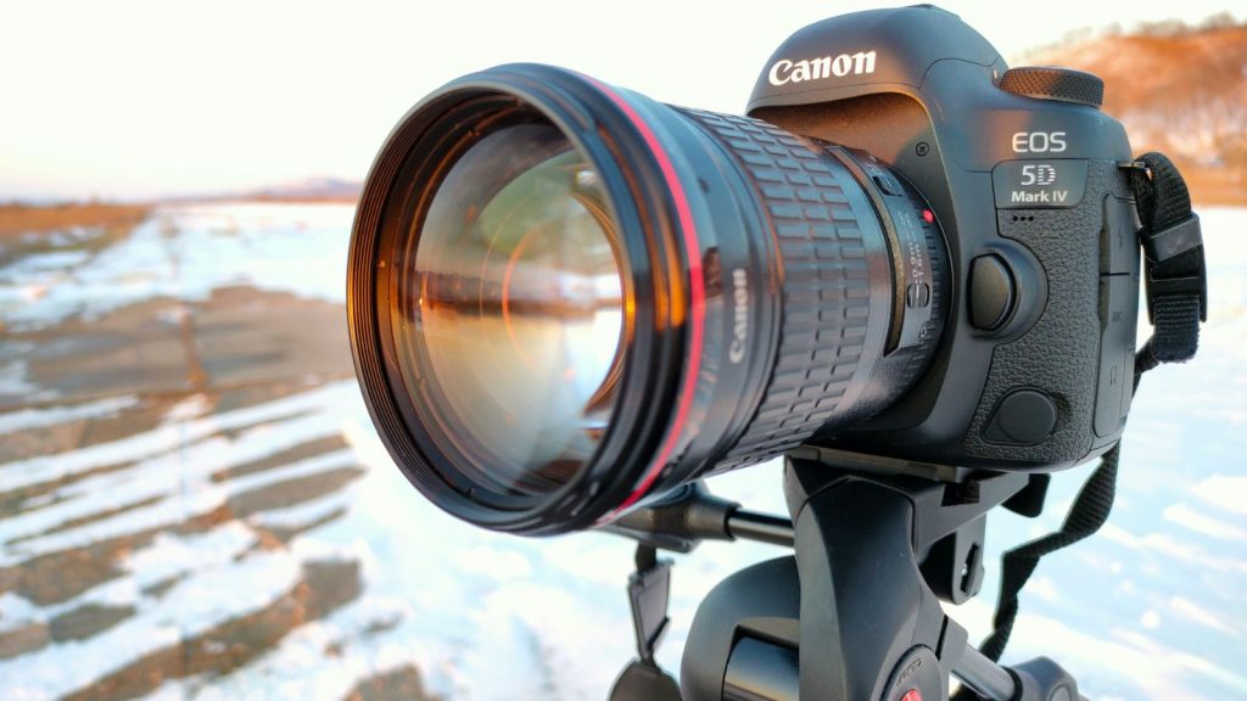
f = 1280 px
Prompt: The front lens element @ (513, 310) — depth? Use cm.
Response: 27.0 cm, roughly.

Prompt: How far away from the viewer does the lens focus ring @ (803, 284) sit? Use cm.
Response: Maybe 24.1 cm.

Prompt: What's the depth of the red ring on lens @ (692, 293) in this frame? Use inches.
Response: 8.4 in from the camera.

